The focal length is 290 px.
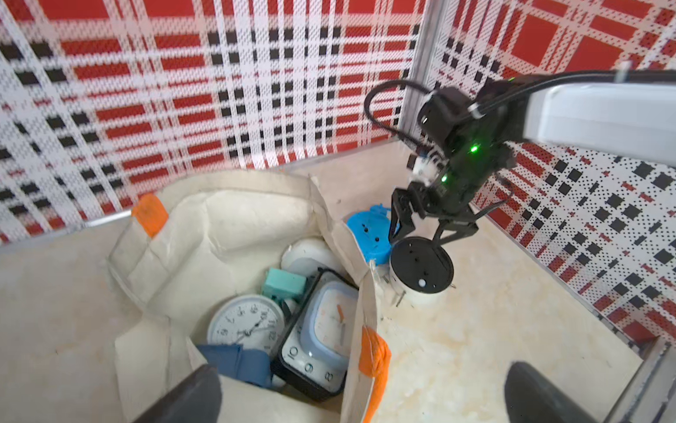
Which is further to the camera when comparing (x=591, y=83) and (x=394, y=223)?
(x=394, y=223)

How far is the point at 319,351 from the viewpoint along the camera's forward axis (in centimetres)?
35.0

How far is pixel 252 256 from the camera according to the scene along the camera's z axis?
48.7 cm

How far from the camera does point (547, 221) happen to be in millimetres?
631

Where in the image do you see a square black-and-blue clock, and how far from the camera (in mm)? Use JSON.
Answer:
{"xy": [324, 339], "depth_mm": 356}

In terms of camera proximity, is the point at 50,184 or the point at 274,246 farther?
the point at 50,184

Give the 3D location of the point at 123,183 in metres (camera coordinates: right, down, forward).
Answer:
(-0.427, -0.053, 0.627)

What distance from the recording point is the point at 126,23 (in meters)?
0.472

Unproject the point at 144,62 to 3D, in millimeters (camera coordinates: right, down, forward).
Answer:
(-318, -232, 518)

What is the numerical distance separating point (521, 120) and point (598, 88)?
6.5 centimetres

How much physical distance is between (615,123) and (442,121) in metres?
0.182

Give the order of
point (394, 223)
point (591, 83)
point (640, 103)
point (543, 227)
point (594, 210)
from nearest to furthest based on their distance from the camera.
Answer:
1. point (640, 103)
2. point (591, 83)
3. point (394, 223)
4. point (594, 210)
5. point (543, 227)

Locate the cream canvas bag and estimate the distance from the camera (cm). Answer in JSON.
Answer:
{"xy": [227, 227], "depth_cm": 43.0}

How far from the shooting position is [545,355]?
47.2 centimetres

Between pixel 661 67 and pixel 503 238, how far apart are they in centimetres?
37.0

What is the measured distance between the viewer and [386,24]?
690mm

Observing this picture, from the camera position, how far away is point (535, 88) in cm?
26.8

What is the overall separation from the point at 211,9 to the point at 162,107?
0.622 ft

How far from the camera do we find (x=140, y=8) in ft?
1.538

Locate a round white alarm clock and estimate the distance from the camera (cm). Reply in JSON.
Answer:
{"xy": [245, 323], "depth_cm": 42.7}
